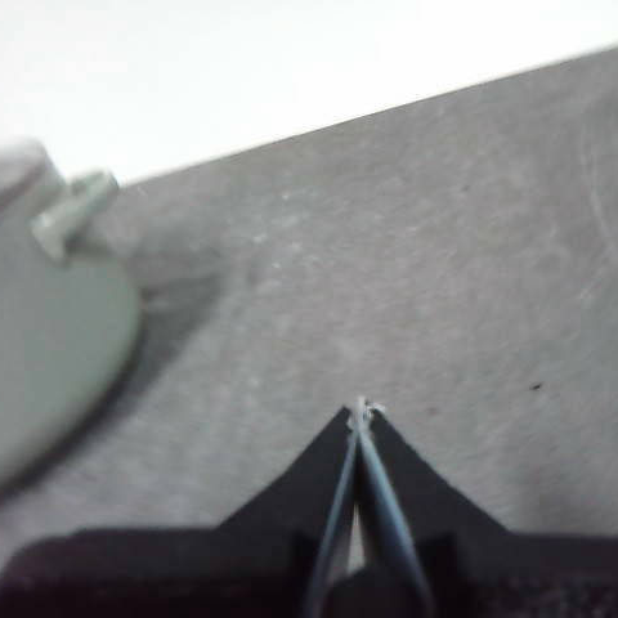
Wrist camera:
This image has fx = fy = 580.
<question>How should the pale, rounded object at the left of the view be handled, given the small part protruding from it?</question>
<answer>It should be approached slowly and held steadily, taking care not to strike or strain the protruding part.</answer>
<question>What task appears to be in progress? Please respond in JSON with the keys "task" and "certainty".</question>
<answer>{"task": "unclear; possibly manipulating an object on a flat surface", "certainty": "low"}</answer>
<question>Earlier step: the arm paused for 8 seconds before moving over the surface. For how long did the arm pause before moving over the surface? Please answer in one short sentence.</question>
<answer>The arm paused for 8 seconds.</answer>
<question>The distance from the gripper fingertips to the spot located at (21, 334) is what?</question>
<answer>25.4 cm</answer>
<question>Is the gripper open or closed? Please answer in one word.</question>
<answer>Closed</answer>
